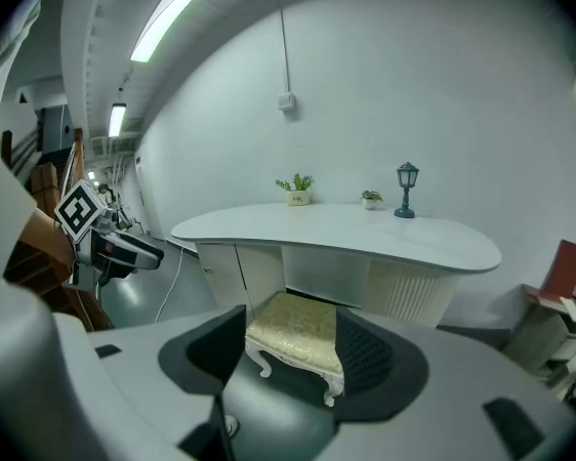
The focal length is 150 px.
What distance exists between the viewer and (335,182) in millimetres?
781

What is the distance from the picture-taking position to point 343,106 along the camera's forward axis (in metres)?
0.627

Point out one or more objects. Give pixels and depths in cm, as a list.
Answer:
- lamp (407,184): 44.8 cm
- stool (294,336): 45.5 cm

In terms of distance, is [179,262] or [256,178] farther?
[179,262]

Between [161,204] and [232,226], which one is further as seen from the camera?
[161,204]

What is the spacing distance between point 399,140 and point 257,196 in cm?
90.1

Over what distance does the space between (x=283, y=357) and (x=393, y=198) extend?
2.655 feet

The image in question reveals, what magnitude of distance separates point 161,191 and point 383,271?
290.9 centimetres

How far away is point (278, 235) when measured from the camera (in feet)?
1.352

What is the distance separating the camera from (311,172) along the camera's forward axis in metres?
0.830

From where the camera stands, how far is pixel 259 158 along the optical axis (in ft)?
3.173

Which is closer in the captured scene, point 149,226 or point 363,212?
point 363,212

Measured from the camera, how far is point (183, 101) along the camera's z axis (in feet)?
3.954

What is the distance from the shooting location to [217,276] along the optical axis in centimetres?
59.8

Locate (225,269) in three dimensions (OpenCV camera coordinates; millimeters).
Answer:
(-247, 157, 586)

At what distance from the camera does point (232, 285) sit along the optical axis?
2.009ft

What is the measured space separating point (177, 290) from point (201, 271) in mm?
360

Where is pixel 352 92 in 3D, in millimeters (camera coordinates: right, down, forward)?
(312, -679, 583)
